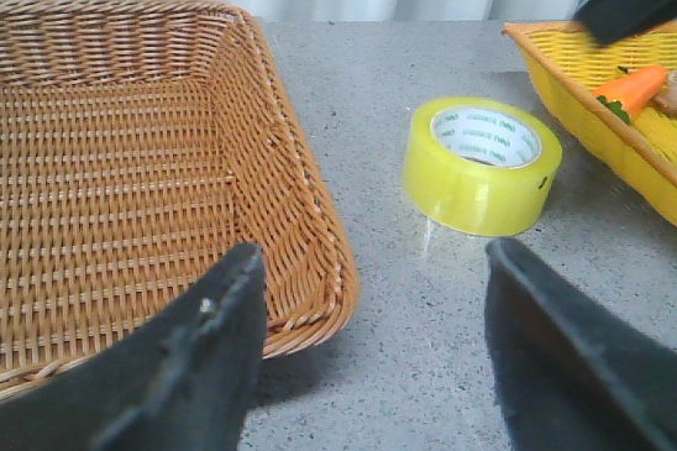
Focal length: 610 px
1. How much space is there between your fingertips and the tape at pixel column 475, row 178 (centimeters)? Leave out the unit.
29.2
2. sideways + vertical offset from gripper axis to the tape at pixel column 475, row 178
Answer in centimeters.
7.0 to the right, 9.3 down
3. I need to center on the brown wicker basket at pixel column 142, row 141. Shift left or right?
left
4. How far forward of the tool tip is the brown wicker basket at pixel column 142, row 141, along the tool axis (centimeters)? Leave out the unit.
29.8
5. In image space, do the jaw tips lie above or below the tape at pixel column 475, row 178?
below
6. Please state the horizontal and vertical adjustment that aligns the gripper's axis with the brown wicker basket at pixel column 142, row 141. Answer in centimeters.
15.5 to the left, 7.7 down
